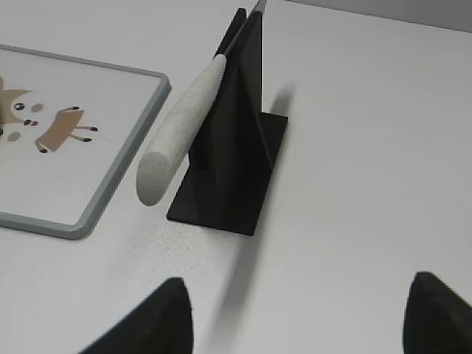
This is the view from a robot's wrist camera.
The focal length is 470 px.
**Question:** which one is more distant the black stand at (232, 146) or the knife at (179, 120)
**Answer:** The black stand.

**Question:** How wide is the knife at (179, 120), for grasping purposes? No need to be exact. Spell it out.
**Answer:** Nineteen millimetres.

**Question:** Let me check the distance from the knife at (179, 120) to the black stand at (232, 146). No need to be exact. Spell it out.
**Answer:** One hundred sixteen millimetres.

